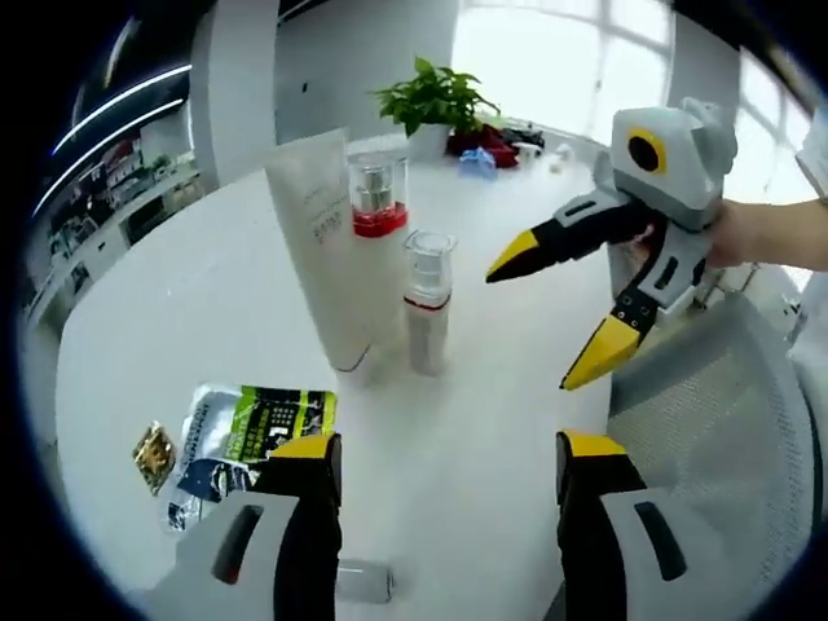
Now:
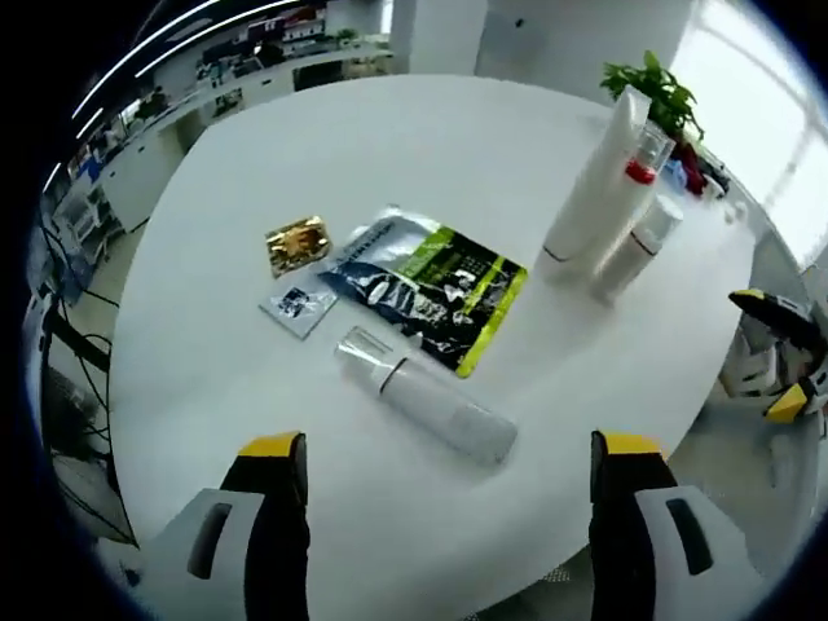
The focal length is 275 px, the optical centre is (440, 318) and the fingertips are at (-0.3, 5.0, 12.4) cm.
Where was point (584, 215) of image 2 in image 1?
[336, 317]
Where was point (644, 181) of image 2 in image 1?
[383, 232]
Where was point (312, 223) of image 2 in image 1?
[155, 429]
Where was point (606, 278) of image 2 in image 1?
[415, 353]
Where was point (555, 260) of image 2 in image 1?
[347, 372]
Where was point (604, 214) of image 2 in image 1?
[364, 295]
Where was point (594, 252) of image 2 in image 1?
[389, 331]
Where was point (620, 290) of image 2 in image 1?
[437, 354]
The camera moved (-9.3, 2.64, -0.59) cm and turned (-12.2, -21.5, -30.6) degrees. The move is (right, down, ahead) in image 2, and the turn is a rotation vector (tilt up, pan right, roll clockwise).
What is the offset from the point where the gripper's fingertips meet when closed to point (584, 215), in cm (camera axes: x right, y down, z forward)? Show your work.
Same point in image 1: (336, 317)
Lens distortion: too large to triangulate
Depth by eye ≈ 17.3 cm
Right of the camera ≈ 10.6 cm
Down from the camera ≈ -7.6 cm
Offset = (right, down, depth) - fingertips = (10.6, -7.6, 17.3) - (-0.3, 5.0, 12.4) = (10.9, -12.6, 4.9) cm
Would the fingertips close on that exact spot? no
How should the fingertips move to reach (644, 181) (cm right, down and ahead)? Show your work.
Same point in image 1: (383, 232)
Lens distortion: too large to triangulate
Depth by eye ≈ 15.2 cm
Right of the camera ≈ 16.2 cm
Down from the camera ≈ -10.9 cm
Offset = (right, down, depth) - fingertips = (16.2, -10.9, 15.2) - (-0.3, 5.0, 12.4) = (16.5, -15.9, 2.8) cm
Would the fingertips close on that exact spot? no
